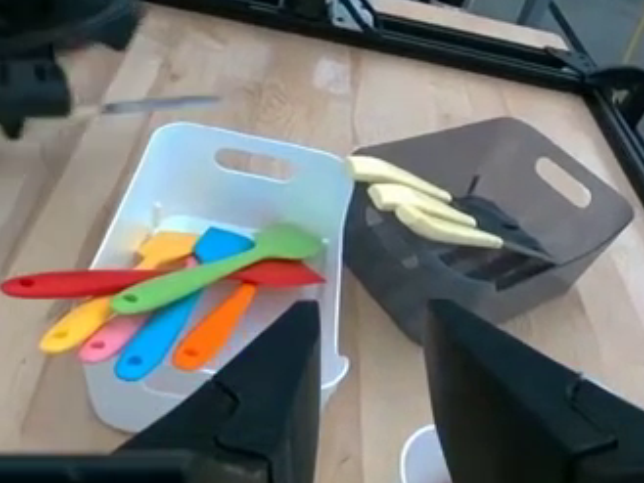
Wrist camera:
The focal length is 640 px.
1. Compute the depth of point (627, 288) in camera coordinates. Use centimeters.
53.5
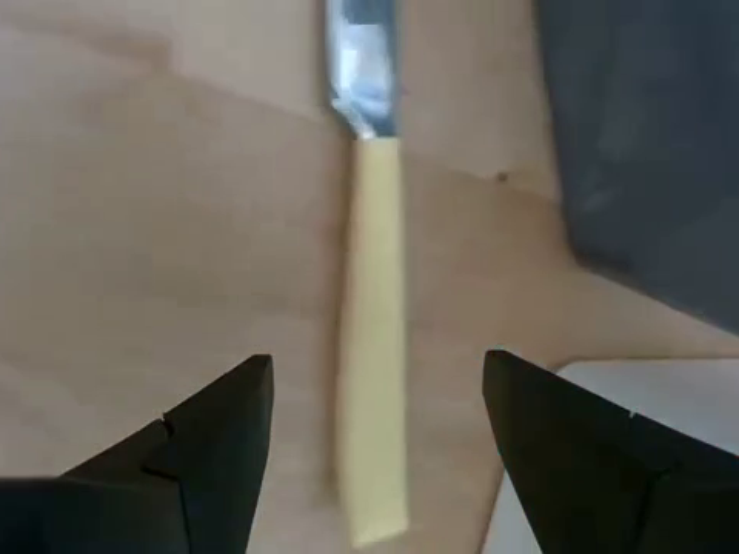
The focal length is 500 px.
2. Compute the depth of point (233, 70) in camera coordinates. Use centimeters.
10.6
